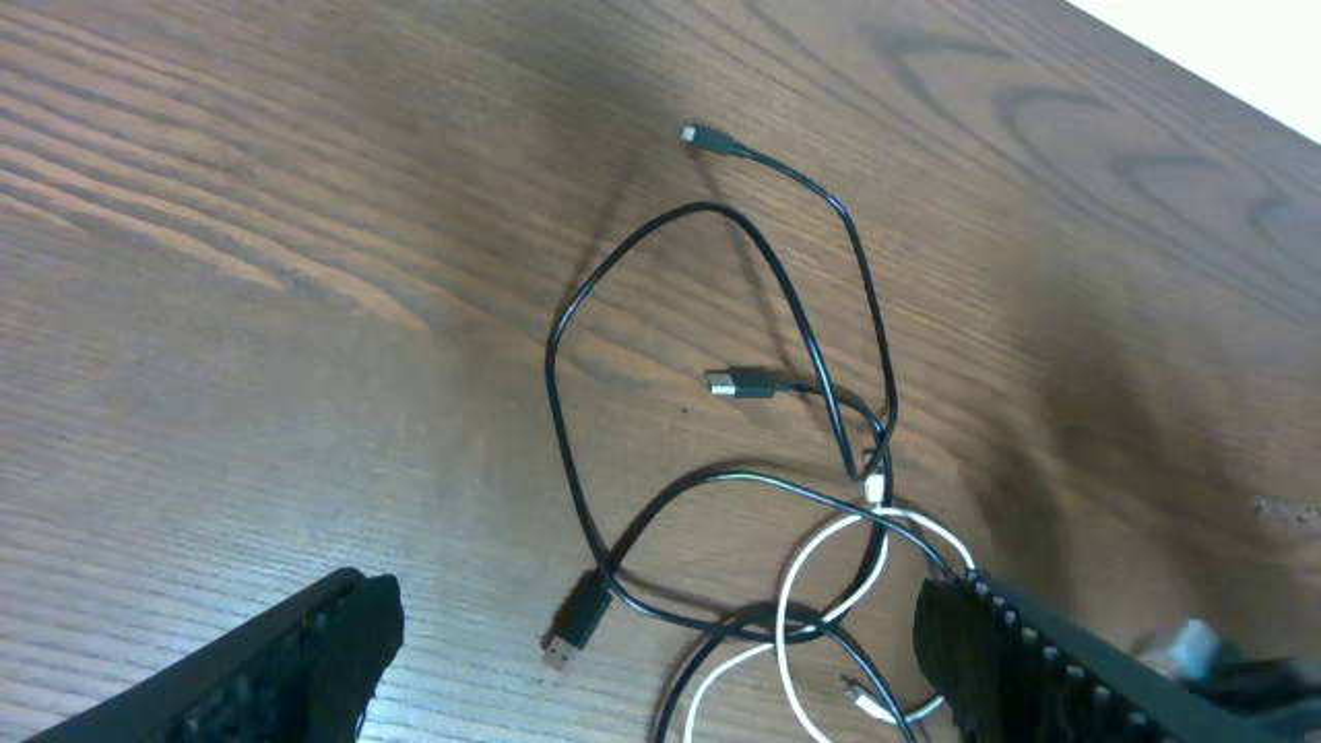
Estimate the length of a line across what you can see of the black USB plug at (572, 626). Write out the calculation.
Actual size ~ 4.4 cm
Endpoints: (551, 665), (601, 577)
Size in the image = sqrt((601 - 551)**2 + (665 - 577)**2) = 101 px
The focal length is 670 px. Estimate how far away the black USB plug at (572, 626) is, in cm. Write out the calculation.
Distance = focal length * actual size / size in the image = 670 * 4.4 / 101 = 29.2 cm
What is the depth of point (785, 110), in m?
0.377
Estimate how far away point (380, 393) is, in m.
0.291
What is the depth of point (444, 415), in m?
0.298
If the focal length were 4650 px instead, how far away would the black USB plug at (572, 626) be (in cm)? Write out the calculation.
Distance = focal length * actual size / size in the image = 4650 * 4.4 / 101 = 202.6 cm
